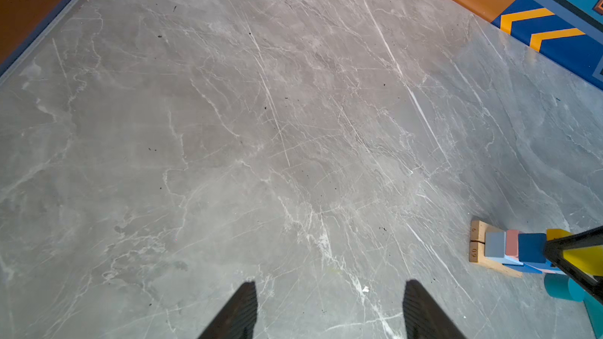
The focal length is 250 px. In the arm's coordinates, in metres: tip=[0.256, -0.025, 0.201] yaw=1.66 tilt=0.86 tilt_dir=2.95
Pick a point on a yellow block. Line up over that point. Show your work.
Yellow block: pixel (587, 260)
Spot straight below the gripper: (271, 267)
Offset right in the image ~ 0.303 m
Offset up in the image ~ 0.006 m
Image right, in the arm's axes = (cos(yaw), sin(yaw)) = (cos(1.66), sin(1.66)) = (-0.089, 0.996)
Image up, in the arm's axes = (-sin(yaw), cos(yaw)) = (-0.996, -0.089)
Move = offset right * image right + offset up * image up = 0.303 * (-0.089, 0.996) + 0.006 * (-0.996, -0.089) = (-0.033, 0.301) m
Goal = tip + move = (0.256, -0.025) + (-0.033, 0.301) = (0.223, 0.276) m
Length of the move = sqrt((-0.033)**2 + 0.301**2) = 0.303 m
Lined up to begin with (within 0.02 m)? 0.303 >= 0.02, so no
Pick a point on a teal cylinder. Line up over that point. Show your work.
Teal cylinder: pixel (560, 286)
Spot straight below the gripper: (271, 267)
Offset right in the image ~ 0.388 m
Offset up in the image ~ -0.030 m
Image right, in the arm's axes = (cos(yaw), sin(yaw)) = (cos(1.66), sin(1.66)) = (-0.089, 0.996)
Image up, in the arm's axes = (-sin(yaw), cos(yaw)) = (-0.996, -0.089)
Move = offset right * image right + offset up * image up = 0.388 * (-0.089, 0.996) + (-0.030) * (-0.996, -0.089) = (-0.005, 0.389) m
Goal = tip + move = (0.256, -0.025) + (-0.005, 0.389) = (0.251, 0.364) m
Length of the move = sqrt((-0.005)**2 + 0.389**2) = 0.389 m
Lined up to begin with (within 0.02 m)? 0.389 >= 0.02, so no
